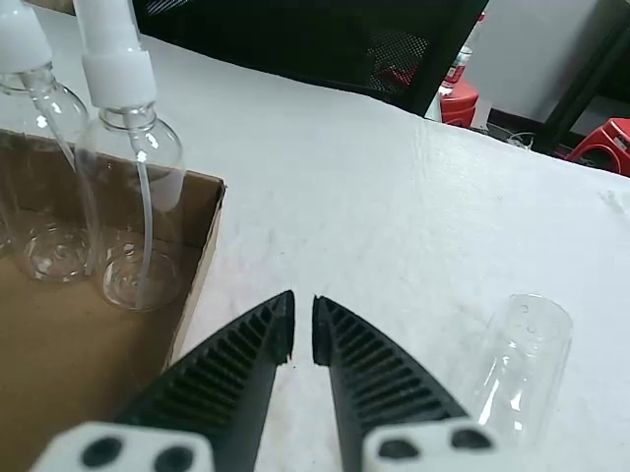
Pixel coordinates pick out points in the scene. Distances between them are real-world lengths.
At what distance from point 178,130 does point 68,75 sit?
0.330 ft

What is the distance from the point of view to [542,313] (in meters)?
0.290

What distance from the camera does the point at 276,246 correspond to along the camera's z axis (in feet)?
0.902

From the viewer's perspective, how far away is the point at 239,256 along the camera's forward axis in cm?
26.3

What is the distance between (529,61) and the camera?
1.915 meters

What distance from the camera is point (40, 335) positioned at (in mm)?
200

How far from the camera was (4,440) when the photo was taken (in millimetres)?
169

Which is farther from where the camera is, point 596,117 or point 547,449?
point 596,117

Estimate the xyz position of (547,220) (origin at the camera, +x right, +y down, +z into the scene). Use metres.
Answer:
(0.185, -0.013, 0.368)

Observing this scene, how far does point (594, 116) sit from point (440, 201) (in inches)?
77.09

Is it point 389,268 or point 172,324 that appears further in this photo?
point 389,268

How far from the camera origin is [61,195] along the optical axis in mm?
213

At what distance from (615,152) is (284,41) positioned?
1334mm

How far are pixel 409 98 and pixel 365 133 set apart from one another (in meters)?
0.226

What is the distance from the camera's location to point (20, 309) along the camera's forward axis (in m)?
0.206

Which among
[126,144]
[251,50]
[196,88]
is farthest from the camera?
[251,50]

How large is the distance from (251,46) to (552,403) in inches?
19.74

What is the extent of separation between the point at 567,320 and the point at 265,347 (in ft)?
0.820

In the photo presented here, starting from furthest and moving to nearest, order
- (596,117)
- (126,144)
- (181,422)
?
(596,117) > (126,144) > (181,422)

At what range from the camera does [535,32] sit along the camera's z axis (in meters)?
1.830

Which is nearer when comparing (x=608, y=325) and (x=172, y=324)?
(x=172, y=324)

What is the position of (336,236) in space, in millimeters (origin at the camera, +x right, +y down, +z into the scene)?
(8, 0, 295)

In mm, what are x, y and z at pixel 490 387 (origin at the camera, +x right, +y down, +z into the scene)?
(89, 81, 239)
